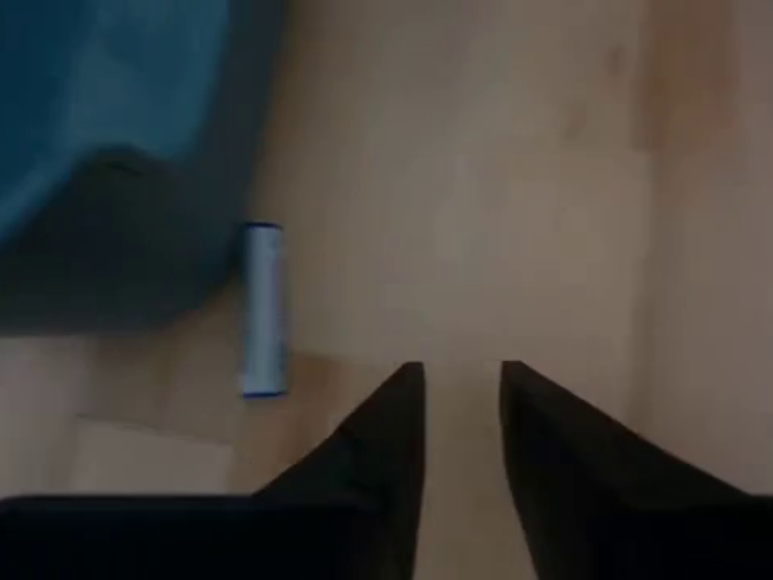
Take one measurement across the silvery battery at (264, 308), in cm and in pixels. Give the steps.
Physical size: about 4.3 cm
Opposite edges: (264, 223), (264, 395)
Apparent size = 395 - 223 = 172 px
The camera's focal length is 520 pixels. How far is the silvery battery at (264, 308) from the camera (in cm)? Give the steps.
Distance = focal length * physical size / apparent size = 520 * 4.3 / 172 = 13.0 cm
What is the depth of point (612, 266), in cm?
13.0
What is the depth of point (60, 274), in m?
0.084
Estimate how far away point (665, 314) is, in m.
0.126
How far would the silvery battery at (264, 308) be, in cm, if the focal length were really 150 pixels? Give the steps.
Distance = focal length * physical size / apparent size = 150 * 4.3 / 172 = 3.8 cm
